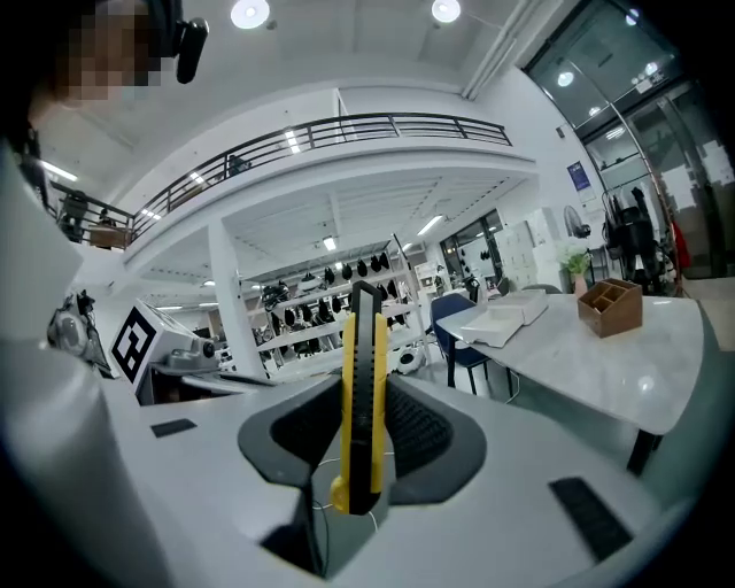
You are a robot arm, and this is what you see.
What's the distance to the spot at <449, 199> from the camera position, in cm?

About 363.0 cm.

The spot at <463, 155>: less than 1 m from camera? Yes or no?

No.

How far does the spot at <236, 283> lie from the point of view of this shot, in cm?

About 178.2 cm.

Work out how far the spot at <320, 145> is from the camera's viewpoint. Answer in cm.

About 204.7 cm.

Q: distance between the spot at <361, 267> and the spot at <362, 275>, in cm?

About 12.0 cm.

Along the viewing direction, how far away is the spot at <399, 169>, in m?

About 1.893 m.

